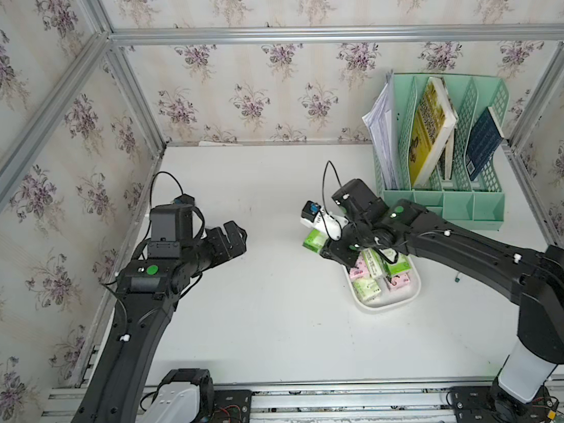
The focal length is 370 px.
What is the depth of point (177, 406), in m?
0.58
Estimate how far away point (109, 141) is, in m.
1.01
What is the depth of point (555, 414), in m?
0.72
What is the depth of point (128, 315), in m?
0.48
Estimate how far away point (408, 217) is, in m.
0.61
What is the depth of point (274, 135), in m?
1.25
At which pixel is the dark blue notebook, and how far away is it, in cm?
(485, 137), 106.1 cm
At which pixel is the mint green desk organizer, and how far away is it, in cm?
(452, 188), 111.6 cm
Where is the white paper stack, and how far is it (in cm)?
(380, 119), 87.9 cm
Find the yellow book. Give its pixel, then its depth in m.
(435, 118), 0.961 m
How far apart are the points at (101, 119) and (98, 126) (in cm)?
2.1
